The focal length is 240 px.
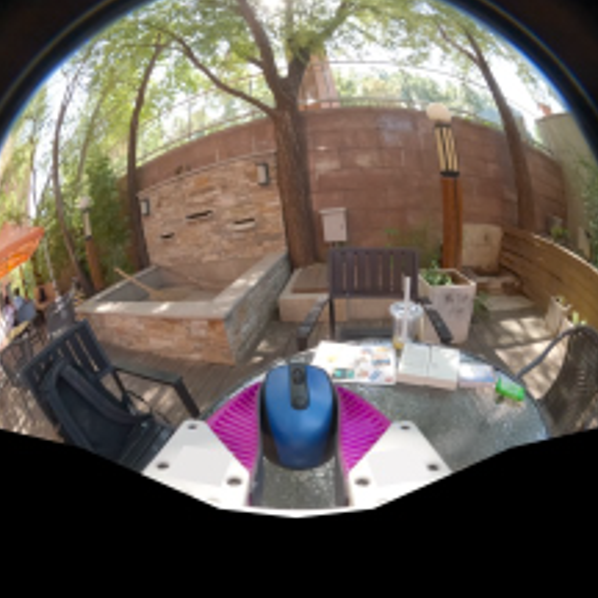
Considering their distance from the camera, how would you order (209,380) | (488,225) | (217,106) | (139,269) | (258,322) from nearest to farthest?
1. (209,380)
2. (258,322)
3. (488,225)
4. (217,106)
5. (139,269)

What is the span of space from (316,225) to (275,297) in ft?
4.184

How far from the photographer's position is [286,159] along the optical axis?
2636 millimetres

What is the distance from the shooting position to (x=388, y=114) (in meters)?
2.426

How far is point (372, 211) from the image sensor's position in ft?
10.049

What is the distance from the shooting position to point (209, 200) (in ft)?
10.442

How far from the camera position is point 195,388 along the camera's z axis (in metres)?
1.580

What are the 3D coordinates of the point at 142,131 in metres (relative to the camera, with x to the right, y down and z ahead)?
(-2.999, -3.223, 2.980)

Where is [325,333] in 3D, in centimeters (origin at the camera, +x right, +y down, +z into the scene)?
(22.5, 29.5, 205.3)

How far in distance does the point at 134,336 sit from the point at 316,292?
1918 millimetres

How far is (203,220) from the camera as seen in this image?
10.929 ft

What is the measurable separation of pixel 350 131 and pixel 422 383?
10.878 feet

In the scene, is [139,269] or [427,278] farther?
[139,269]

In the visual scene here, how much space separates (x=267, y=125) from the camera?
2769mm

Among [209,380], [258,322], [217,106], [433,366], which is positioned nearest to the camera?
[433,366]

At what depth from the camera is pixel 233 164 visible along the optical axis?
2897 mm

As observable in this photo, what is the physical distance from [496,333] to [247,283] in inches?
94.55

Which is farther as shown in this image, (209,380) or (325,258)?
(325,258)

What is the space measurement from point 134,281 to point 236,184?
6.941 ft

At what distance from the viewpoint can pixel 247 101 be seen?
2.289m

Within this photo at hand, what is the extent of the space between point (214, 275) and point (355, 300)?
235.4cm

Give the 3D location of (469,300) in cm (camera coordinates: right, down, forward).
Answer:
(129.6, 1.1, 150.8)

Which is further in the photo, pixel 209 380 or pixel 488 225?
pixel 488 225
